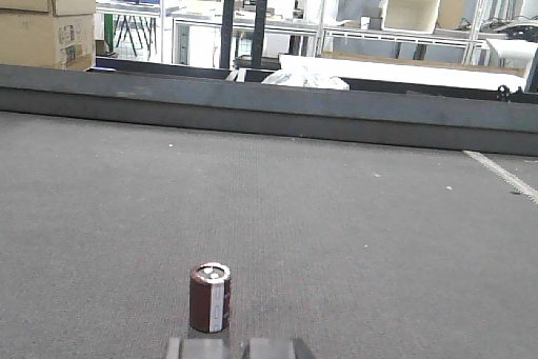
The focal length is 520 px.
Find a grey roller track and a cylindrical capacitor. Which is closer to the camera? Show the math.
Grey roller track: at (54, 234), depth ≈ 50.1 cm
Cylindrical capacitor: at (211, 278), depth ≈ 36.0 cm
Depths: 36.0 < 50.1
Closer: cylindrical capacitor
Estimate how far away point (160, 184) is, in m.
0.644
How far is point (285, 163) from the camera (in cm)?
75.1
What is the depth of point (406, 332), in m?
0.396
